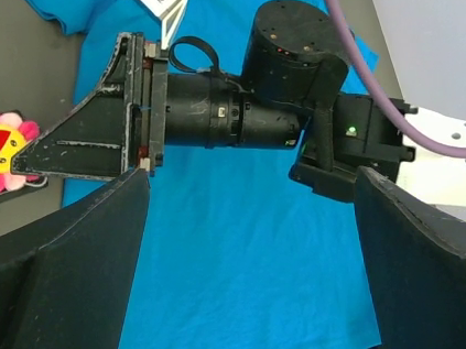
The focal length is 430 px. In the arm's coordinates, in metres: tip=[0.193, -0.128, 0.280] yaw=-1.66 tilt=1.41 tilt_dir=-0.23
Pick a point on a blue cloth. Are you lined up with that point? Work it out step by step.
Blue cloth: pixel (251, 293)
Going straight down, the gripper lands at: (23, 269)
Error right in the image ≈ 0.235 m
Error up in the image ≈ 0.004 m
Image right, in the arm's axes = (cos(yaw), sin(yaw)) = (cos(-1.66), sin(-1.66)) = (-0.089, -0.996)
Image up, in the arm's axes = (-sin(yaw), cos(yaw)) = (0.996, -0.089)
Move = error right × image right + error up × image up = 0.235 × (-0.089, -0.996) + 0.004 × (0.996, -0.089) = (-0.017, -0.234) m
New position = tip + move = (0.193, -0.128) + (-0.017, -0.234) = (0.176, -0.362) m
Length of the move = √((-0.017)² + (-0.234)²) = 0.235 m
Lined up (within 0.02 m)? 0.235 ≥ 0.02, so no
